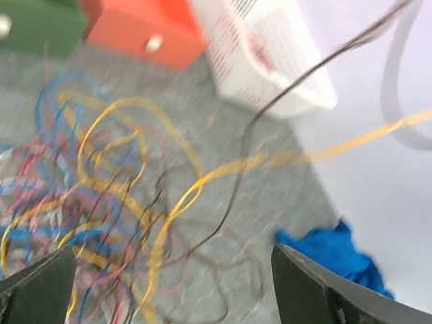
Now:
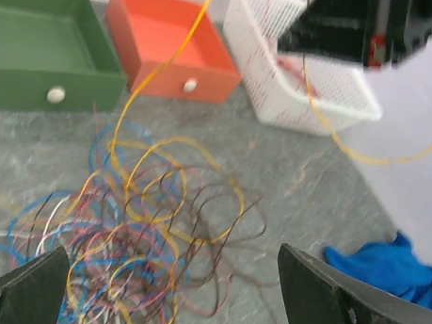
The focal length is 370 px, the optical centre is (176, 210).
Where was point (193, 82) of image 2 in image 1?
[157, 40]
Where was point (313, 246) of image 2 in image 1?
[266, 228]
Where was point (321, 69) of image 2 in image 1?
[283, 48]
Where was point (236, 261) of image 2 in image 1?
[193, 239]
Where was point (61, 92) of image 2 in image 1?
[6, 25]
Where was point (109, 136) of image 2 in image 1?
[61, 87]
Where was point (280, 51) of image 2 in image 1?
moved
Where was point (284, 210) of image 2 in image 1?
[241, 189]
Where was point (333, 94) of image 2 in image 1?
[290, 78]
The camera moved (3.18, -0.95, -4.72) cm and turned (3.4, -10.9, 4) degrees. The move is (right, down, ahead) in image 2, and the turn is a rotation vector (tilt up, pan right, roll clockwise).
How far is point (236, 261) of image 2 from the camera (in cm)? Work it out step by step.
Same point in image 1: (193, 239)
Lens distortion: small
Corrected for the turn = (193, 239) rotated by (-3.4, 10.9, -4) degrees = (268, 259)
Parallax in x = 268 - 236 = 32 px
Pixels from centre = 268 - 176 = 92 px
Depth = (focal length * move right - pixels from centre * move ahead) / parallax = (370 * 3.18 - 92 * (-4.72)) / 32 = (1176.6 - (-434.24)) / 32 = 1610.84 / 32 = 50.3 cm
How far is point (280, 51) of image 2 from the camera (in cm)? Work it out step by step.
Same point in image 1: it moved, so can't triangulate
Estimated depth ~ 28.7 cm
